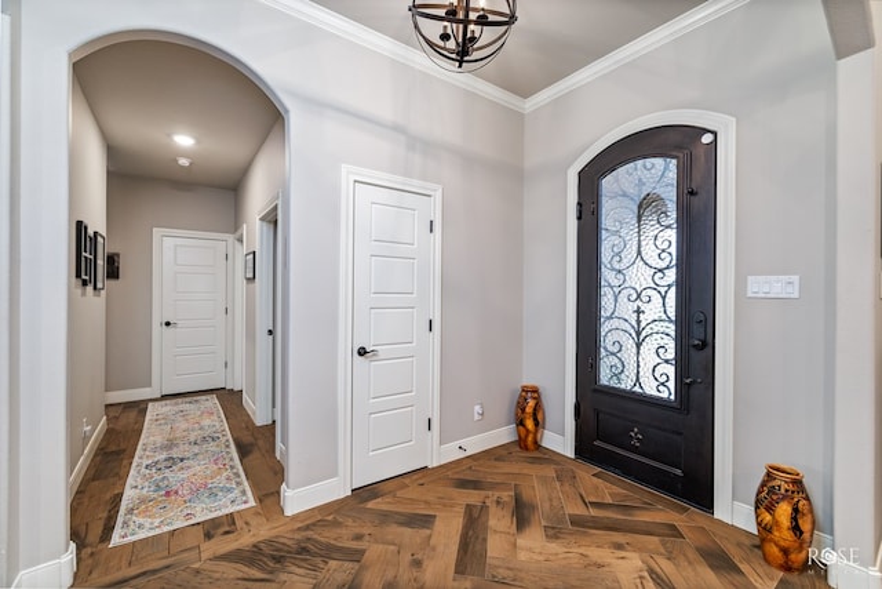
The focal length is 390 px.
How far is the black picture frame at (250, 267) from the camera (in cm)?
425.8
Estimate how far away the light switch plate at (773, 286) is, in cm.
209.0
